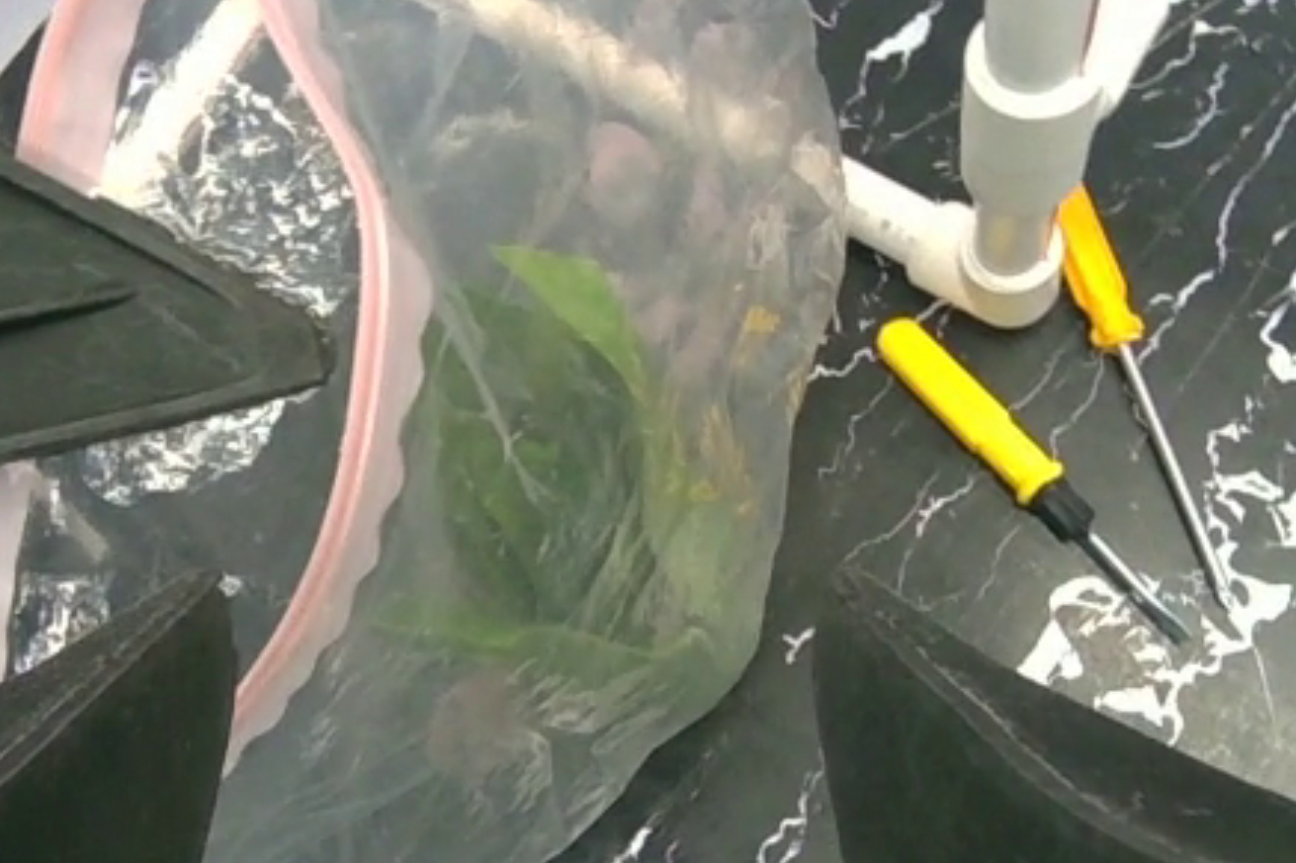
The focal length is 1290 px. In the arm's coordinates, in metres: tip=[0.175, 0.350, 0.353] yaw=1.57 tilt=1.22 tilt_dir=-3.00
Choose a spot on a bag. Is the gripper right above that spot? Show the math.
Bag: pixel (425, 69)
Where the gripper would land: (844, 767)
Error right in the picture ≈ -0.022 m
Error up in the picture ≈ 0.088 m
Picture right, in the arm's axes = (cos(yaw), sin(yaw)) = (cos(1.57), sin(1.57)) = (0.001, 1.000)
Picture up, in the arm's axes = (-sin(yaw), cos(yaw)) = (-1.000, 0.001)
Move = error right × picture right + error up × picture up = -0.022 × (0.001, 1.000) + 0.088 × (-1.000, 0.001) = (-0.088, -0.022) m
Target = tip + move = (0.175, 0.350) + (-0.088, -0.022) = (0.087, 0.328) m
Length of the move = √((-0.088)² + (-0.022)²) = 0.091 m
Lined up (within 0.02 m)? 0.091 ≥ 0.02, so no
